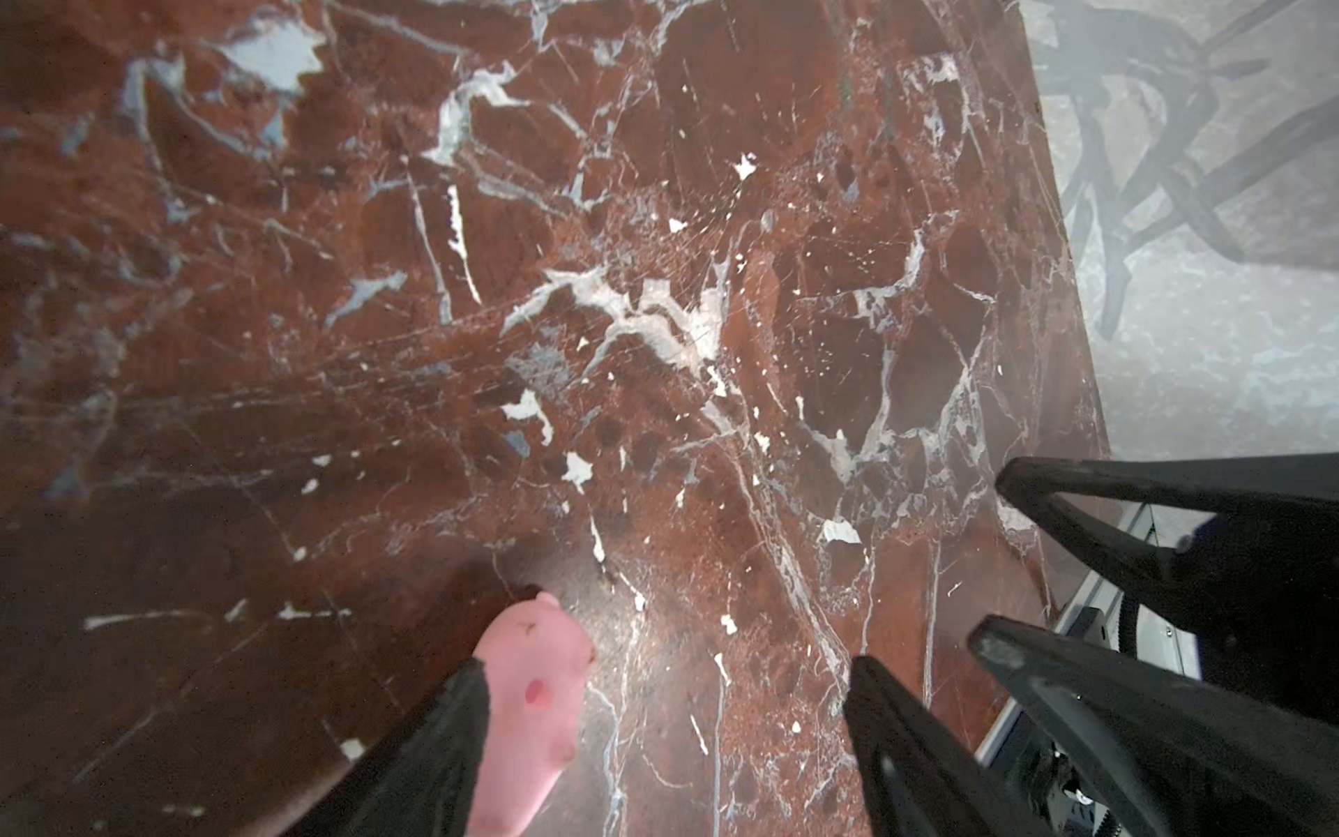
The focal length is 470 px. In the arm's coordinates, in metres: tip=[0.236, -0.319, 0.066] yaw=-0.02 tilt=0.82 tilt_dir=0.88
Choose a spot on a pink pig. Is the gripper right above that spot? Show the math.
Pink pig: at (535, 674)
Spot straight below the gripper: (582, 639)
Error right in the picture ~ -0.013 m
Error up in the picture ~ -0.005 m
Picture right, in the arm's axes = (cos(yaw), sin(yaw)) = (cos(-0.02), sin(-0.02)) = (1.000, -0.020)
Picture up, in the arm's axes = (-sin(yaw), cos(yaw)) = (0.020, 1.000)
Move = error right * picture right + error up * picture up = -0.013 * (1.000, -0.020) + (-0.005) * (0.020, 1.000) = (-0.013, -0.005) m
New position = tip + move = (0.236, -0.319) + (-0.013, -0.005) = (0.223, -0.324) m
Distance to move = sqrt((-0.013)**2 + (-0.005)**2) = 0.014 m
Lined up (within 0.02 m)? 0.014 < 0.02, so yes
